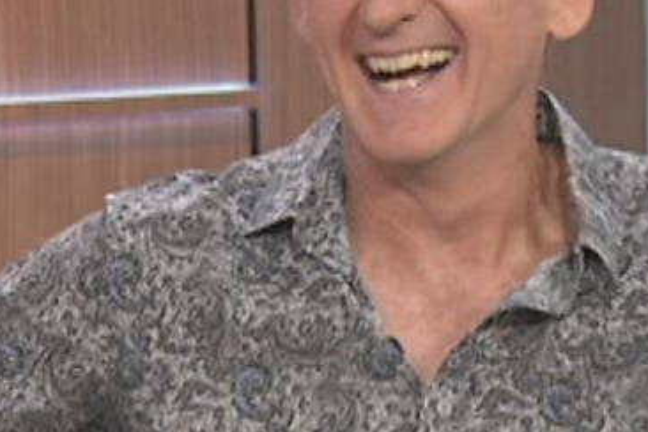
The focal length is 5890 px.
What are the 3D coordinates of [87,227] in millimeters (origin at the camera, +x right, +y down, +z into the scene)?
(-166, 8, 4140)

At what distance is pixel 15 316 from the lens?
4.05 metres

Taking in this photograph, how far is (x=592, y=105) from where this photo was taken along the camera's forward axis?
8782mm

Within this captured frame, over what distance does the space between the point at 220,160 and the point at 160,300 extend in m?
4.19

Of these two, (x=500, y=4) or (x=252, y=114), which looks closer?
(x=500, y=4)

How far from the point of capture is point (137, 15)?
8061 millimetres

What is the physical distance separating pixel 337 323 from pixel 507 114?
200 mm

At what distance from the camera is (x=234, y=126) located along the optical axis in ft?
27.0

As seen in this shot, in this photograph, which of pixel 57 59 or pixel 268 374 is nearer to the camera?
pixel 268 374

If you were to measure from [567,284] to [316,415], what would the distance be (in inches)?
7.7

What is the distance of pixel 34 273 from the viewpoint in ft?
13.4

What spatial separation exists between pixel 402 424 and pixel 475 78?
0.81 feet

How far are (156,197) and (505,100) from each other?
272 mm

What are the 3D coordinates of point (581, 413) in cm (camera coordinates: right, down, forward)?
(17, 13, 395)

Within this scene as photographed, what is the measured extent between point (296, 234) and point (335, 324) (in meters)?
0.09

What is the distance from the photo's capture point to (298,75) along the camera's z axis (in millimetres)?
8280

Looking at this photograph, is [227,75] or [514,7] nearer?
[514,7]

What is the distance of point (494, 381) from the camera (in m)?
3.97

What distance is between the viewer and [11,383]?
4023 millimetres

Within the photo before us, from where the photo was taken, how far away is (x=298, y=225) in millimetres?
4094

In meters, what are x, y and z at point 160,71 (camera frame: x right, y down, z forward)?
(-0.23, -0.20, 8.12)
